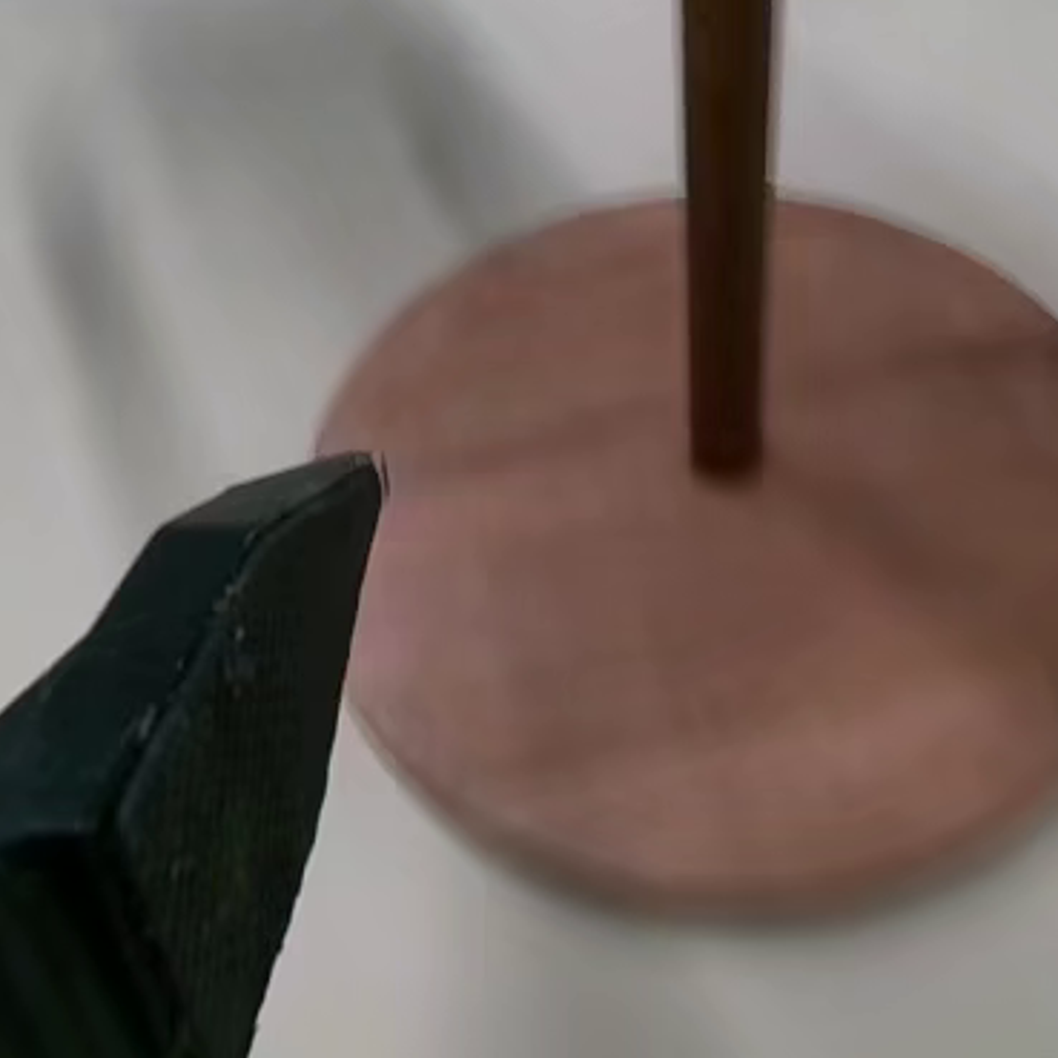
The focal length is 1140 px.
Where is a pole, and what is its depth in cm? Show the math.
Pixel: (726, 67)
Edges: (683, 87), (772, 87)
Apparent size = 772 − 683 = 89 px
Real size ≈ 1.1 cm
Depth = focal length × real size ÷ apparent size = 1140 × 1.1 ÷ 89 = 14.1 cm
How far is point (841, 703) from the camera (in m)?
0.16
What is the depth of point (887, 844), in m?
0.15
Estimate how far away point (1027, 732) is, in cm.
15.8
